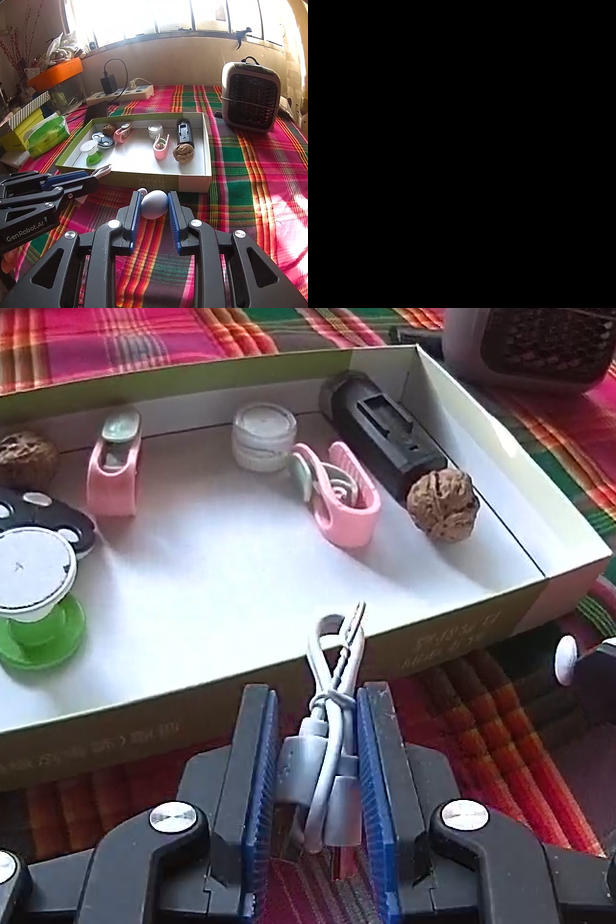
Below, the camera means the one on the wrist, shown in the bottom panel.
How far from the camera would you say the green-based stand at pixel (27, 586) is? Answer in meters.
0.153 meters

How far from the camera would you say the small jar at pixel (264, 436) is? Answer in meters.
0.237 meters

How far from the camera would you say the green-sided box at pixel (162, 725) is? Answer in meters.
0.146 meters

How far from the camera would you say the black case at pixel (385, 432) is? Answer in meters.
0.248 meters

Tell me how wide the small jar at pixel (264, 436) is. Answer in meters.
0.027 meters

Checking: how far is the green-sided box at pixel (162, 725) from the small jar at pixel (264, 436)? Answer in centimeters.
13.1 centimeters

